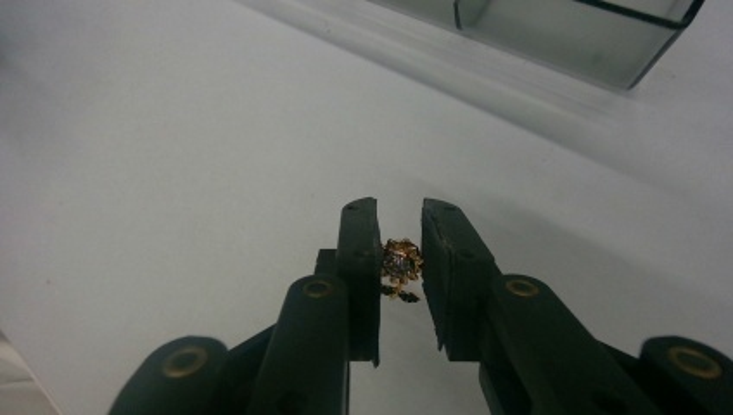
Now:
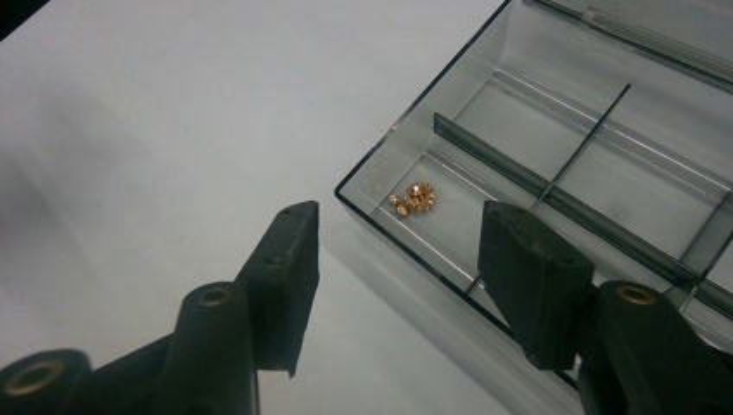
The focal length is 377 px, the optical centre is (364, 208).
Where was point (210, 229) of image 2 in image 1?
[127, 18]
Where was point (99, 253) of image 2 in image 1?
[39, 70]
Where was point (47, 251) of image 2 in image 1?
out of view
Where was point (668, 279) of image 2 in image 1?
out of view
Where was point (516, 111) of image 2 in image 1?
out of view
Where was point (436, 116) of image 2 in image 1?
out of view
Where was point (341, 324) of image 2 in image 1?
[247, 54]
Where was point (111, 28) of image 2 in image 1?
out of view
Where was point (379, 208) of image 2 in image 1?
out of view
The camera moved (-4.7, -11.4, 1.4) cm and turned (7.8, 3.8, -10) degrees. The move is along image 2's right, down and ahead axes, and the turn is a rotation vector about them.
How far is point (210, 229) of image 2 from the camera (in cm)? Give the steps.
In image 1: (127, 18)
Lens distortion: small
Without the rotation = (127, 18) rotated by (-7.8, -3.8, 10) degrees = (140, 34)
Disparity in y = 34 - 229 = -195 px
Pixels from centre = 34 - 208 = -174 px
Depth = (focal length * move down - pixels from centre * move ahead) / disparity = (377 * (-11.4) - (-174) * 1.4) / (-195) = (-4297.8 - (-243.6)) / (-195) = -4054.2 / (-195) = 20.8 cm
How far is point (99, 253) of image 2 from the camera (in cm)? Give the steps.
In image 1: (39, 70)
Lens distortion: small
Without the rotation = (39, 70) rotated by (-7.8, -3.8, 10) degrees = (37, 63)
Disparity in y = 63 - 253 = -190 px
Pixels from centre = 63 - 208 = -145 px
Depth = (focal length * move down - pixels from centre * move ahead) / disparity = (377 * (-11.4) - (-145) * 1.4) / (-190) = (-4297.8 - (-203)) / (-190) = -4094.8 / (-190) = 21.6 cm
